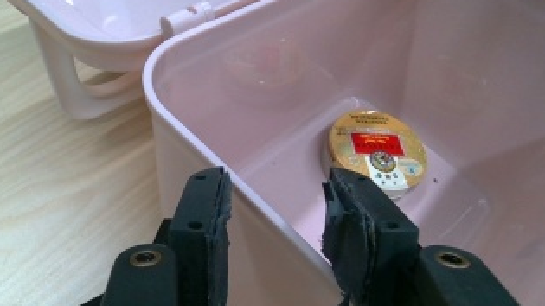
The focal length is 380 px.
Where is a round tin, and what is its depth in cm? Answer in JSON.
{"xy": [374, 144], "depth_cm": 25.9}
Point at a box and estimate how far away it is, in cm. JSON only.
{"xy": [466, 52], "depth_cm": 24.6}
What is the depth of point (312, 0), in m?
0.201
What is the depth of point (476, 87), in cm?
25.1
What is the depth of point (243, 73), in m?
0.200
